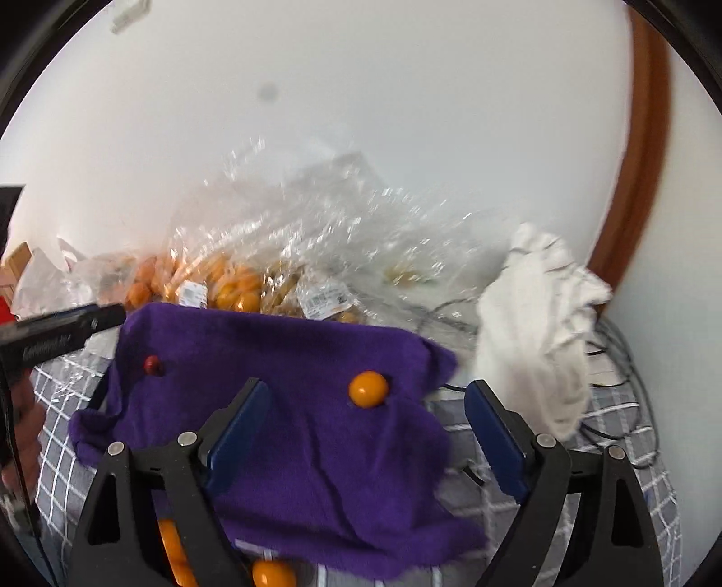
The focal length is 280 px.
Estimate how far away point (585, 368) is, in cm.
21.8
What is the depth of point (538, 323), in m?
0.210
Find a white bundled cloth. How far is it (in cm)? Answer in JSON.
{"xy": [537, 316], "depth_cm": 21.3}
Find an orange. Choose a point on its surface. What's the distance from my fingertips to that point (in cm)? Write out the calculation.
Where the fingertips would meet: pixel (369, 384), depth ≈ 12.9 cm
Orange: pixel (369, 388), depth ≈ 22.8 cm
Forward = object depth - fingertip depth = 22.8 - 12.9 = 9.9 cm
Right of the fingertips ≈ 0.1 cm
Down from the fingertips ≈ 3.1 cm
Straight-line distance = sqrt(forward^2 + right^2 + down^2) = sqrt(9.9^2 + 0.1^2 + 3.1^2) = 10.4 cm
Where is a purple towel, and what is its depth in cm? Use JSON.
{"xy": [334, 484], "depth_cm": 18.6}
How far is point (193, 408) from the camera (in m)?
0.221
